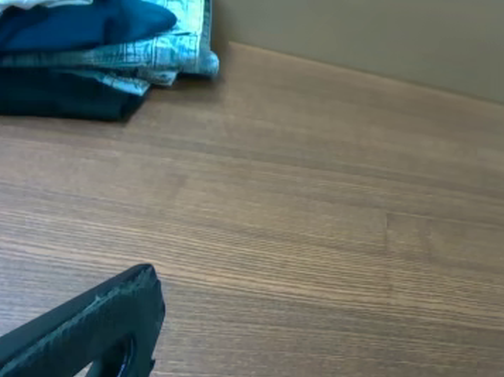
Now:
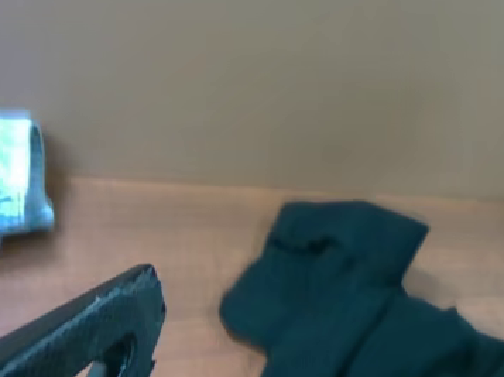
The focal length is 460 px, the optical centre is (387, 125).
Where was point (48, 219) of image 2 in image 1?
[214, 65]
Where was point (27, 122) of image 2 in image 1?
out of view
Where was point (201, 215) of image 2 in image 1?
[342, 91]
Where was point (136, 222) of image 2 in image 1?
[285, 86]
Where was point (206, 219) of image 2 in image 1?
[347, 96]
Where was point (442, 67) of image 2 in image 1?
out of view
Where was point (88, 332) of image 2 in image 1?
on the gripper
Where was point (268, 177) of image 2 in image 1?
[407, 70]
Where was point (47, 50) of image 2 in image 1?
out of view
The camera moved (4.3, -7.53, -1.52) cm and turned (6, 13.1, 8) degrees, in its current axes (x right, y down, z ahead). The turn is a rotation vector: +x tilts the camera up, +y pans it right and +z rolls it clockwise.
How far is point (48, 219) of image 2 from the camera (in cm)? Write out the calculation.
In image 1: (214, 65)
Lens distortion: too large to triangulate
Depth by eye ≈ 45.4 cm
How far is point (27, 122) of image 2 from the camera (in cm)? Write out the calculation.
In image 1: out of view, so can't triangulate
Depth by eye ≈ 48.7 cm
